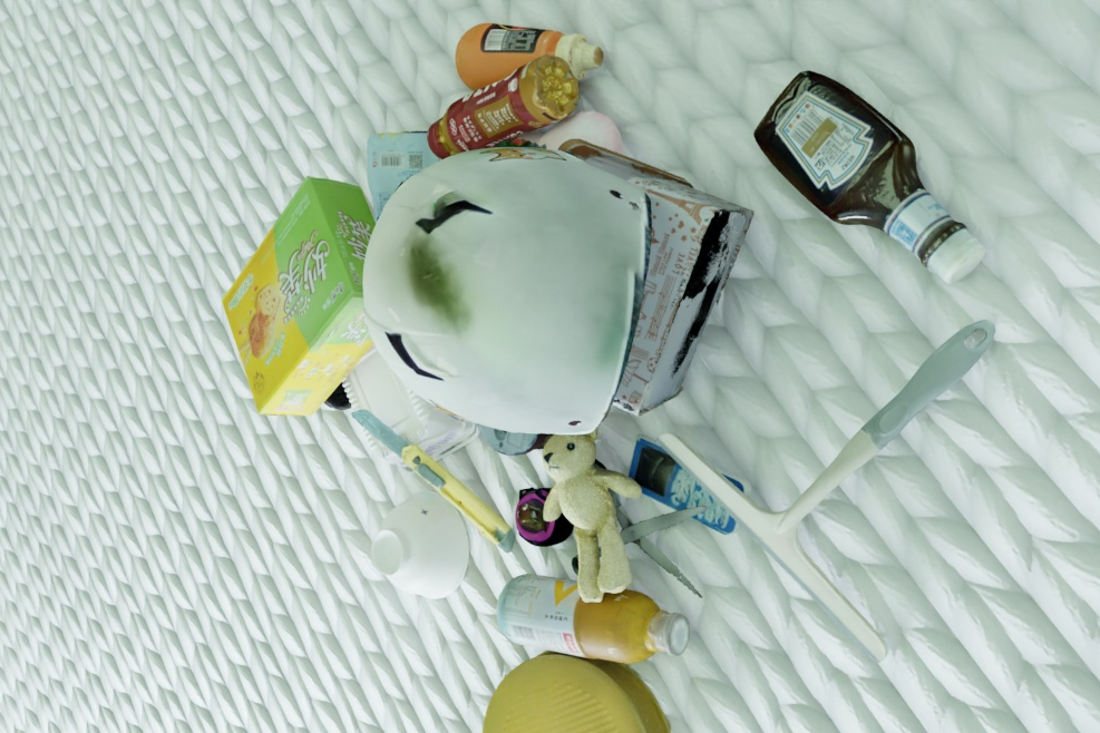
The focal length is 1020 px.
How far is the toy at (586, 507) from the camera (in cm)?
90.1
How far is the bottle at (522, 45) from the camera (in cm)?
96.4
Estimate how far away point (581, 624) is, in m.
0.90
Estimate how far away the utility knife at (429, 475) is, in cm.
104.4
